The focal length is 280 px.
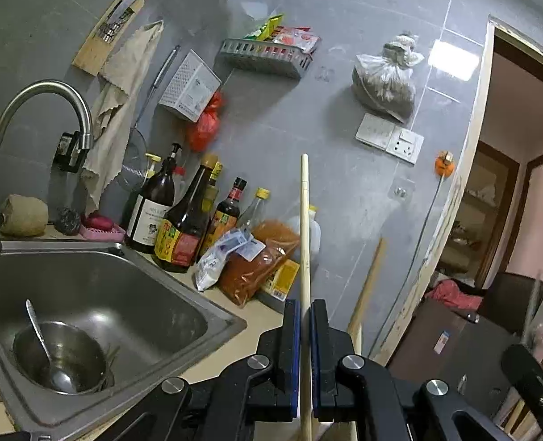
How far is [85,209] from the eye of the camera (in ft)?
1.685

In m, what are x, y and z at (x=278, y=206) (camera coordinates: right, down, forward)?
(0.018, -0.037, 0.719)

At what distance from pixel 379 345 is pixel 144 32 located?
0.942m

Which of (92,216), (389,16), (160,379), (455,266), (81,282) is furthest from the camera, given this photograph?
(455,266)

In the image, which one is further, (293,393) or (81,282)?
(81,282)

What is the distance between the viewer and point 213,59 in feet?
2.315

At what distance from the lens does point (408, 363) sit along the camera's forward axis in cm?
113.3

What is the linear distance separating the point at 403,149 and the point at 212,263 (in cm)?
54.0

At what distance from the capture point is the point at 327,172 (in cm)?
69.0

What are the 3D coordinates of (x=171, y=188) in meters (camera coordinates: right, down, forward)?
(-0.237, -0.078, 0.619)

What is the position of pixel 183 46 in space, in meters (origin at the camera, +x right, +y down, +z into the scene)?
(-0.240, -0.452, 0.582)

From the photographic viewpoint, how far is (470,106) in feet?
1.933

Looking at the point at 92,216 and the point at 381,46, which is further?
the point at 381,46

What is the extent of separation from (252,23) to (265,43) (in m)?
0.204

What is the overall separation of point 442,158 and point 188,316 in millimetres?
685

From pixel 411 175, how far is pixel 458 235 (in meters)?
1.474

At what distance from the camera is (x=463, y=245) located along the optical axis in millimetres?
1653

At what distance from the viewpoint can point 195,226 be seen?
0.581 metres

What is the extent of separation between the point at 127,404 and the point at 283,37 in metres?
0.869

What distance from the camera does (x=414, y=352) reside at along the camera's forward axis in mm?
1131

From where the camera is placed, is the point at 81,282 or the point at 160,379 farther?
the point at 81,282

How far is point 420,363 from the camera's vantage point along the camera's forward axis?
3.339ft

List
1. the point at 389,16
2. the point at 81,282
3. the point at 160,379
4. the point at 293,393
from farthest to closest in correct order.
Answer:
the point at 389,16, the point at 81,282, the point at 160,379, the point at 293,393
